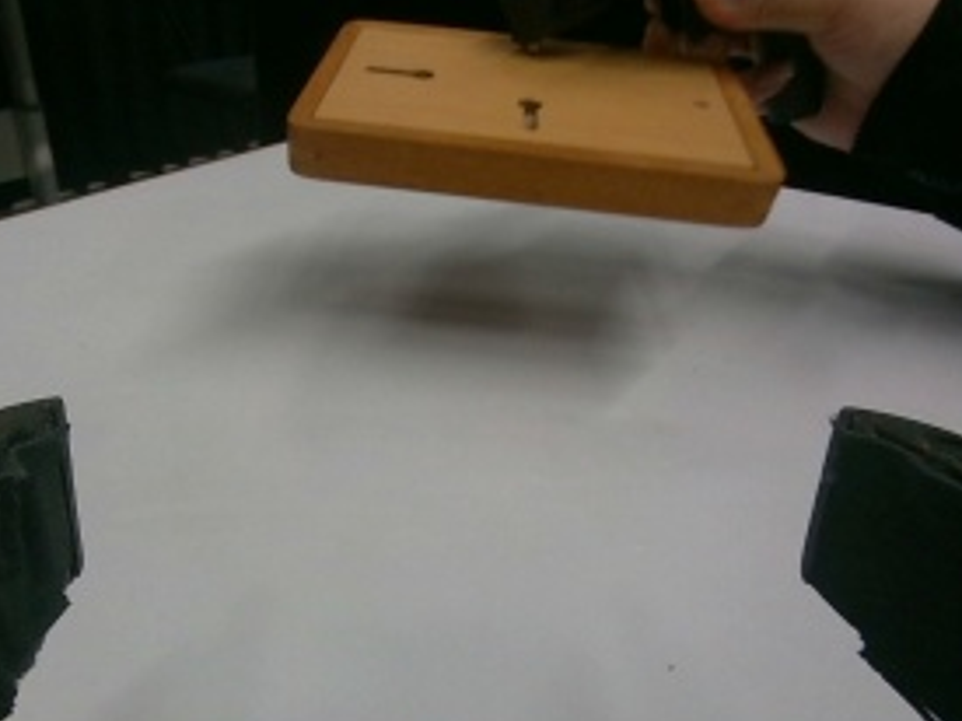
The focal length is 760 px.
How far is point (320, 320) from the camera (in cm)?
34.4
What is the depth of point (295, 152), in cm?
27.0
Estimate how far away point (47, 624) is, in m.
0.083
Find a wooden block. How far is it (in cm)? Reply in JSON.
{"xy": [641, 141], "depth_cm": 26.1}
